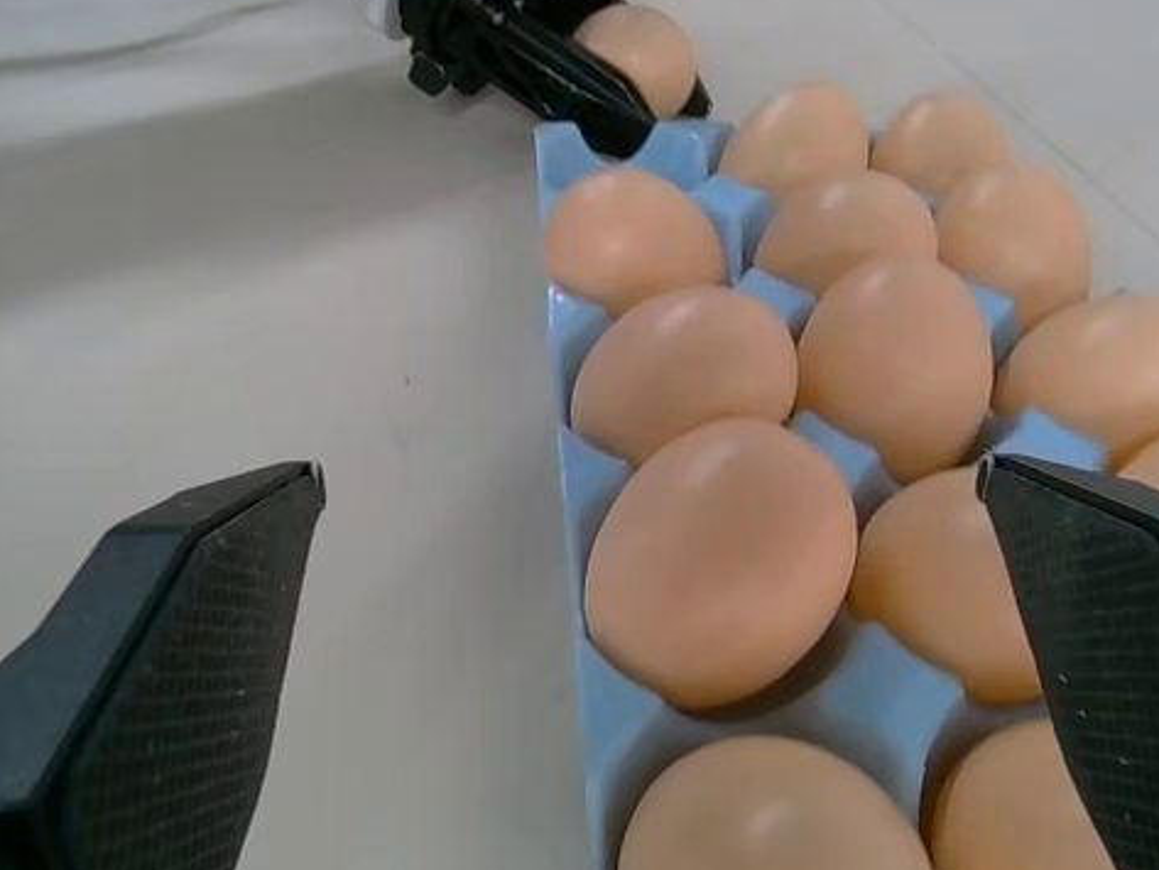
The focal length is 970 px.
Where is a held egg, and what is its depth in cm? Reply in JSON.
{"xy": [635, 50], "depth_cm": 31.1}
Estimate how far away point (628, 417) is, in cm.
18.5
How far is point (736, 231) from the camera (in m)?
0.24
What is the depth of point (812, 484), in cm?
15.9
